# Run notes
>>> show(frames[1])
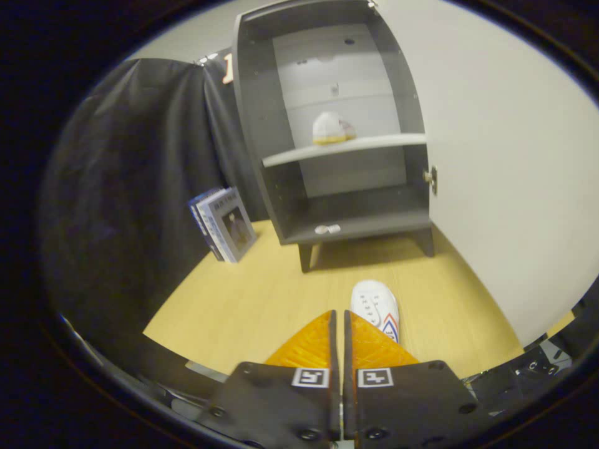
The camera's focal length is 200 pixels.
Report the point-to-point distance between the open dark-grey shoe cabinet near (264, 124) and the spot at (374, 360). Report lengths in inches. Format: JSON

{"result_in": 19.7}

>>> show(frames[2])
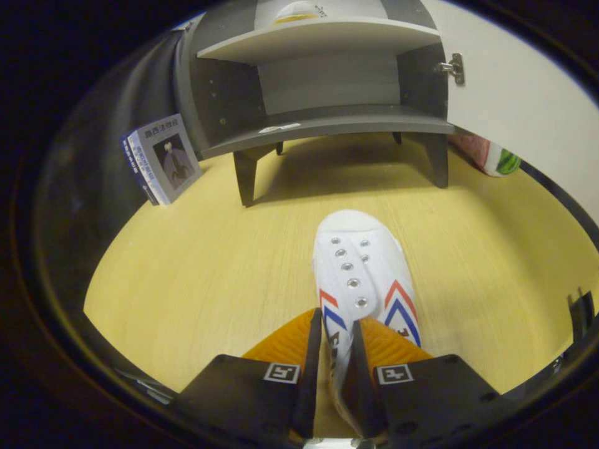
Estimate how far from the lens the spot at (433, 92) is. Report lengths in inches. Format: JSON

{"result_in": 8.6}

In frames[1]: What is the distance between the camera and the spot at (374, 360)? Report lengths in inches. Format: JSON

{"result_in": 2.8}

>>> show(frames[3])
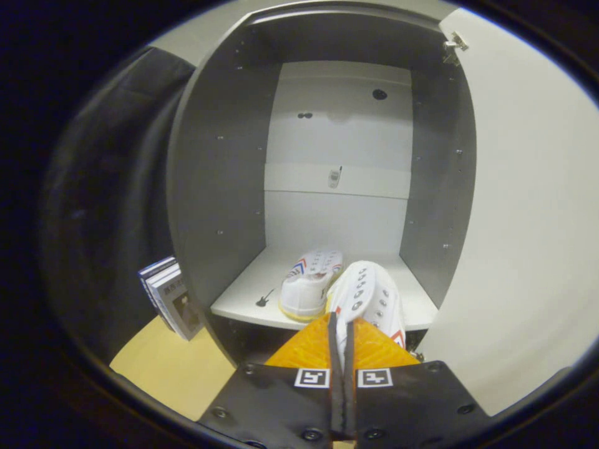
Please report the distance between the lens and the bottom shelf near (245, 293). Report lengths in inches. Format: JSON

{"result_in": 11.7}

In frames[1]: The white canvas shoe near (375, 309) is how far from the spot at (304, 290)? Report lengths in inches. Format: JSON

{"result_in": 8.1}

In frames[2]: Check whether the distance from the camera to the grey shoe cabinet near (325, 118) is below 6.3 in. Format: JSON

{"result": false}

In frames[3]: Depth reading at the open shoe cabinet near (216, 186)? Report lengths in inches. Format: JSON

{"result_in": 11.3}

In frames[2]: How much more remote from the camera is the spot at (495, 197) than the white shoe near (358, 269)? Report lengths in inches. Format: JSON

{"result_in": 3.1}

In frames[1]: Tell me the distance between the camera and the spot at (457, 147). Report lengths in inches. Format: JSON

{"result_in": 8.3}

